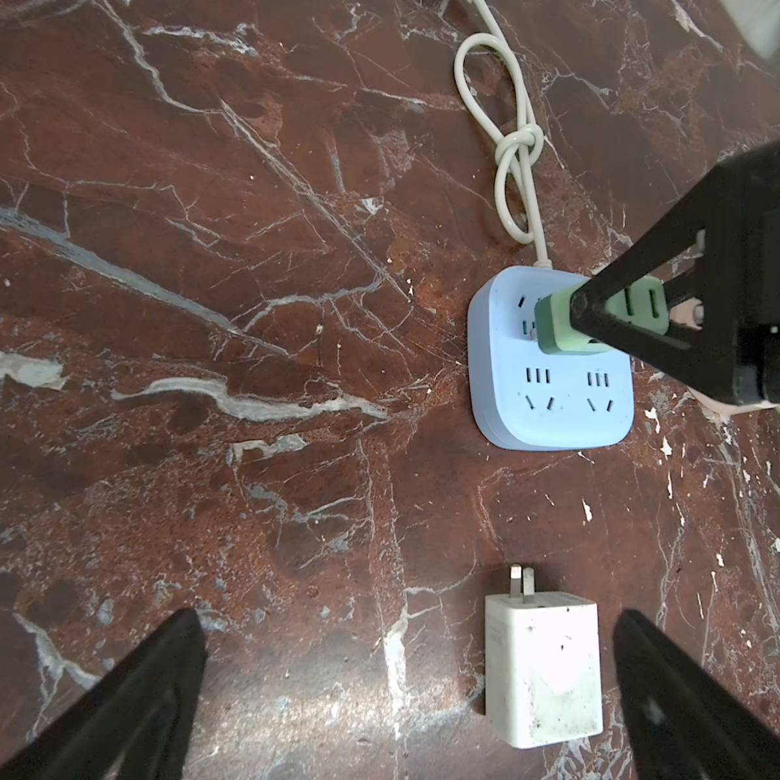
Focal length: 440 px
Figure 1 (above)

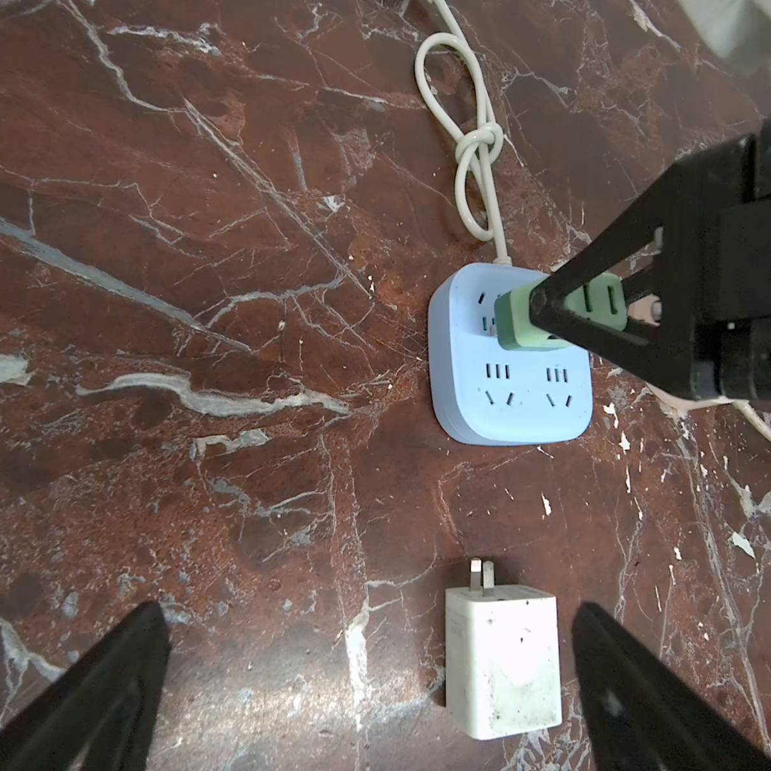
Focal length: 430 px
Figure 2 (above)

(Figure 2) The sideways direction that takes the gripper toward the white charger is right.
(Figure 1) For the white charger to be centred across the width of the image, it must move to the left.
